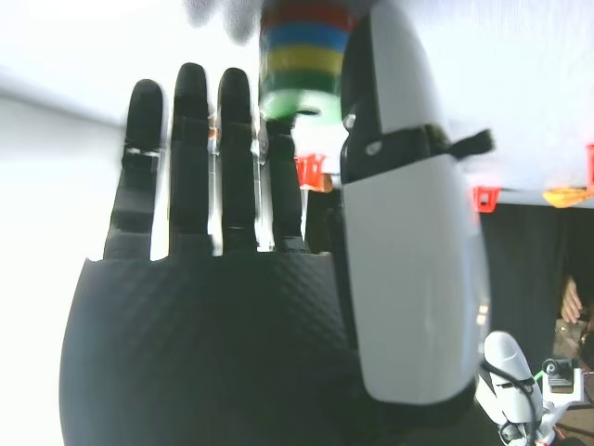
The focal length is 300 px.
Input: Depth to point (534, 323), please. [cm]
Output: 76.6 cm
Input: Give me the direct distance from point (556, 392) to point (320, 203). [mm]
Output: 461 mm
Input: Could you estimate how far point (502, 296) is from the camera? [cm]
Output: 76.4 cm
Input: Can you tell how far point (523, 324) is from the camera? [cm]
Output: 76.4 cm
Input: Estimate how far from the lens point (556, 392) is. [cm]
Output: 35.6 cm
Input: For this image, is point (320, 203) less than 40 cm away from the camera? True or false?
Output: false
